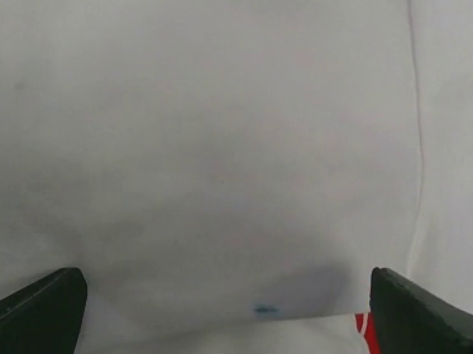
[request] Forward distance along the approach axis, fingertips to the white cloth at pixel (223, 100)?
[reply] 5.3 cm
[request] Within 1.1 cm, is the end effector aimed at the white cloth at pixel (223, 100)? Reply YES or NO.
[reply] NO
